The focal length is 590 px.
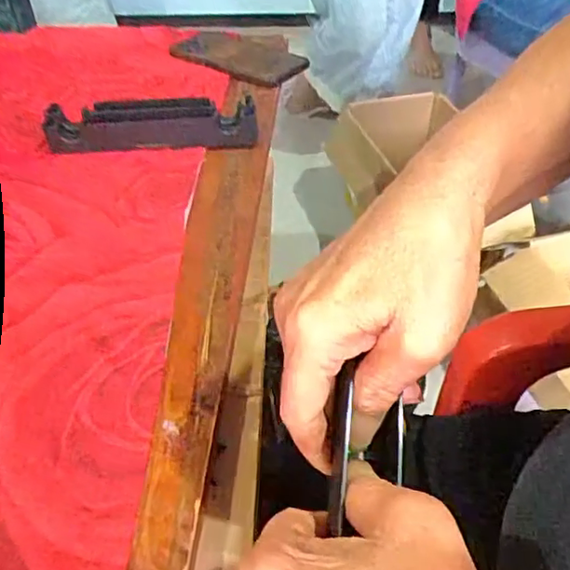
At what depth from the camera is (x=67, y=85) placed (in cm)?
65.1

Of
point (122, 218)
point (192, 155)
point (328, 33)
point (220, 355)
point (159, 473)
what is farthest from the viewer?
point (328, 33)

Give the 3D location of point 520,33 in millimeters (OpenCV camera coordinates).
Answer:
(415, -443, 1049)

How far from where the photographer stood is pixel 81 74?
0.67 metres

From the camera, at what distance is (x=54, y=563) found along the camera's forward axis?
285 millimetres

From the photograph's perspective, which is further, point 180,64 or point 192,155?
point 180,64

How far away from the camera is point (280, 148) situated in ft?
4.84

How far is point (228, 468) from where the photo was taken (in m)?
0.34

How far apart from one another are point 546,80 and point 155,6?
2117 millimetres

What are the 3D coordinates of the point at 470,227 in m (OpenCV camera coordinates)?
(0.074, -0.023, 0.235)

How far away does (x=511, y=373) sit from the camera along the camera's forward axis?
40.5cm

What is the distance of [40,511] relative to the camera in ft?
1.00

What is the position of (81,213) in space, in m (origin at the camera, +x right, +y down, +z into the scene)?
(-0.166, -0.058, 0.485)

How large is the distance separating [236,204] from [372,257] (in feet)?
0.90

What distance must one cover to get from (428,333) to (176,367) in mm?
185

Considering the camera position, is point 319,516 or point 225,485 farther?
point 225,485

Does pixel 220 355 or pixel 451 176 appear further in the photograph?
pixel 220 355

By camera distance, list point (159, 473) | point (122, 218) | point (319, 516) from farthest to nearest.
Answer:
point (122, 218) → point (159, 473) → point (319, 516)

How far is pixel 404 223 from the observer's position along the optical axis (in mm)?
234

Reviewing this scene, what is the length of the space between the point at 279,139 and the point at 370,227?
1.28 metres

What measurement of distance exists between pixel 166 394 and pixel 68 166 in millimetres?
277

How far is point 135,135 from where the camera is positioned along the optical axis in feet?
1.81
